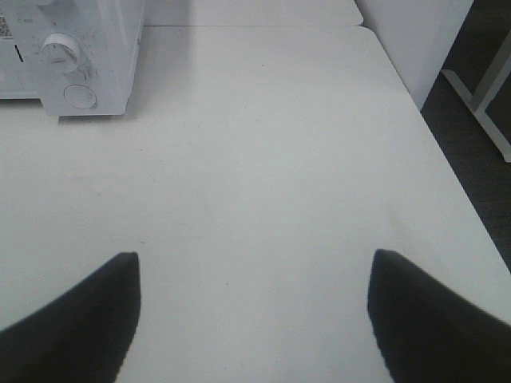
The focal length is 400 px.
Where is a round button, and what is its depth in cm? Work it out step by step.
Pixel: (78, 96)
Edge pixels: (64, 96), (96, 96)
Apparent size = 96 − 64 = 32 px
Real size ≈ 3.6 cm
Depth = focal length × real size ÷ apparent size = 400 × 3.6 ÷ 32 = 45.0 cm
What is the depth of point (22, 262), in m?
0.38
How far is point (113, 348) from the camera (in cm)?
9.8
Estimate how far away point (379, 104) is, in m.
0.57
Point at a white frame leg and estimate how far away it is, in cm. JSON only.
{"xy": [477, 101], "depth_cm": 160.4}
